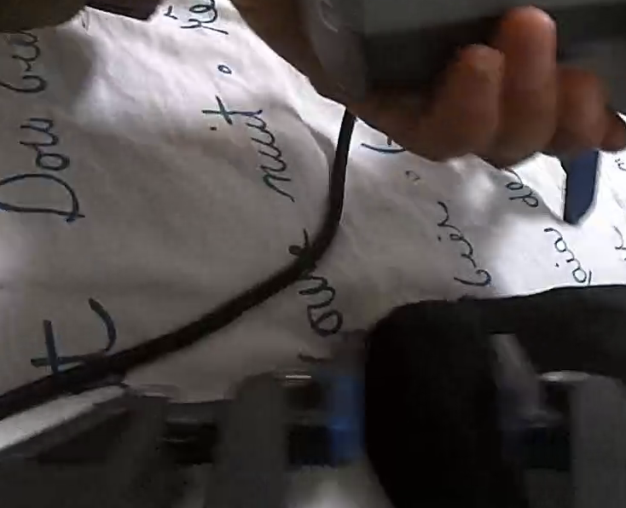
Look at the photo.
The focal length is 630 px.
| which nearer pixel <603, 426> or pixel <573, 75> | pixel <603, 426> |
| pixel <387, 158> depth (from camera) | 0.233 metres |
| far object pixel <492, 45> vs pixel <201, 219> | pixel <201, 219> |
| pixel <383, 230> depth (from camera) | 0.207 metres |
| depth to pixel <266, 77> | 0.223 metres |
